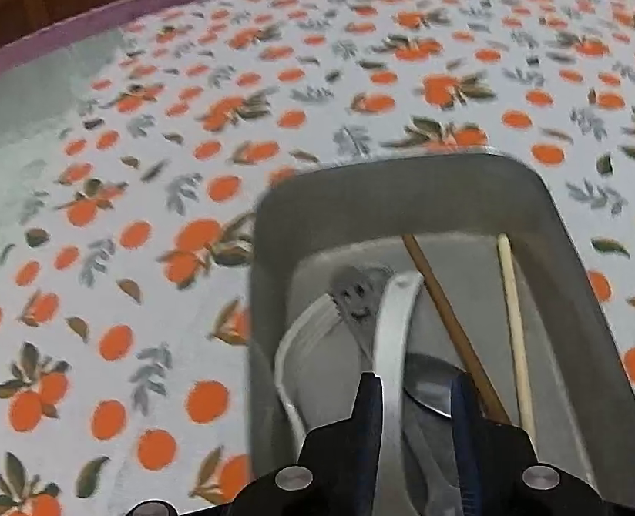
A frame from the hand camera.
[request] Less than 3.5 inches between the lens and the spot at pixel (509, 170)?
(1) No
(2) Yes
[reply] (1) No
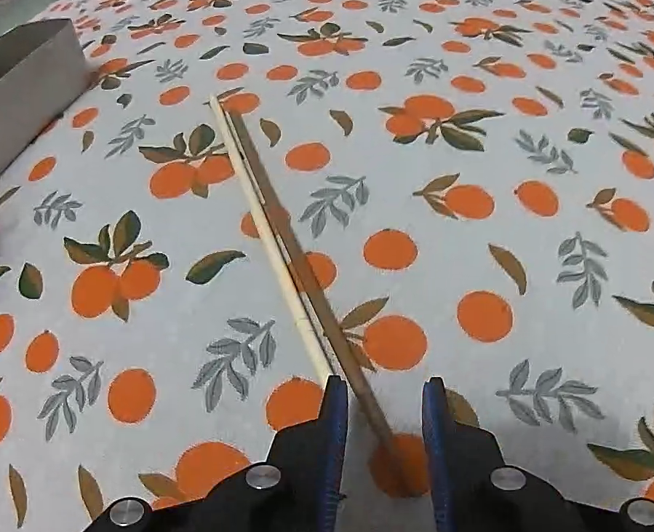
[request] Less than 9 inches between the lens and the spot at pixel (374, 423)?
(1) Yes
(2) No
[reply] (1) Yes
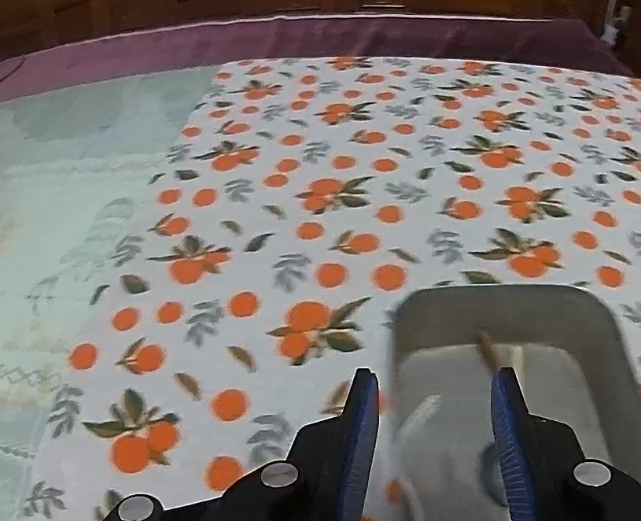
[request] Less than 6 inches between the lens and the spot at pixel (147, 306)?
(1) Yes
(2) No
[reply] (2) No
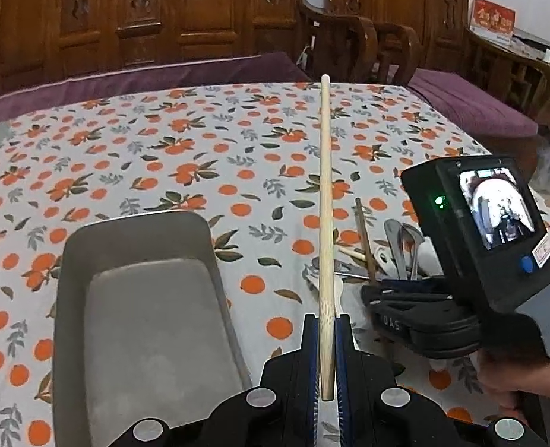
[request] Less than 4.8 inches between the lens and the spot at pixel (253, 373)?
(1) No
(2) Yes
[reply] (1) No
